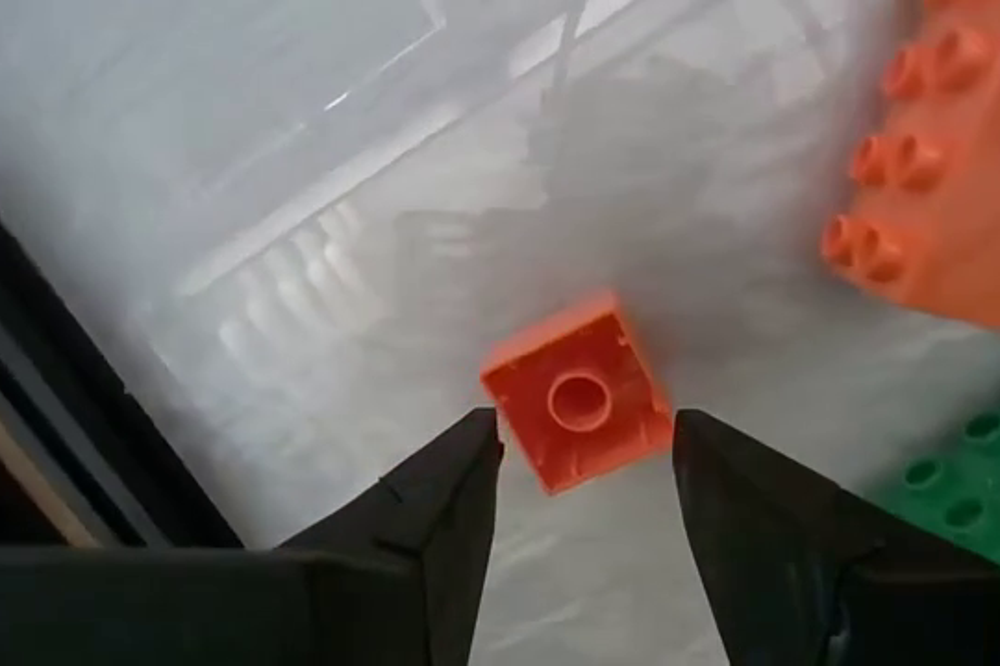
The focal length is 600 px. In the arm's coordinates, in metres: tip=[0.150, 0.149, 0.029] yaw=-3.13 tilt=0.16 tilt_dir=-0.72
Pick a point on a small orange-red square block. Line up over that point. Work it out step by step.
Small orange-red square block: pixel (576, 393)
Where the gripper would land: (573, 414)
Error right in the image: about 0.000 m
Error up in the image: about 0.004 m
Image right, in the arm's axes = (cos(yaw), sin(yaw)) = (cos(-3.13), sin(-3.13)) = (-1.000, -0.012)
Image up, in the arm's axes = (-sin(yaw), cos(yaw)) = (0.012, -1.000)
Move = error right * image right + error up * image up = 0.000 * (-1.000, -0.012) + 0.004 * (0.012, -1.000) = (0.000, -0.004) m
New position = tip + move = (0.150, 0.149) + (0.000, -0.004) = (0.150, 0.145) m
Length of the move = sqrt(0.000^2 + (-0.004)^2) = 0.004 m
Lined up before the move (within 0.02 m)? 0.004 < 0.02, so yes
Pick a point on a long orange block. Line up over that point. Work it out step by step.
Long orange block: pixel (973, 167)
Where the gripper would land: (573, 414)
Error right in the image: about 0.065 m
Error up in the image: about 0.048 m
Image right, in the arm's axes = (cos(yaw), sin(yaw)) = (cos(-3.13), sin(-3.13)) = (-1.000, -0.012)
Image up, in the arm's axes = (-sin(yaw), cos(yaw)) = (0.012, -1.000)
Move = error right * image right + error up * image up = 0.065 * (-1.000, -0.012) + 0.048 * (0.012, -1.000) = (-0.064, -0.049) m
New position = tip + move = (0.150, 0.149) + (-0.064, -0.049) = (0.086, 0.100) m
Length of the move = sqrt((-0.064)^2 + (-0.049)^2) = 0.081 m
Lined up before the move (within 0.02 m)? 0.081 >= 0.02, so no
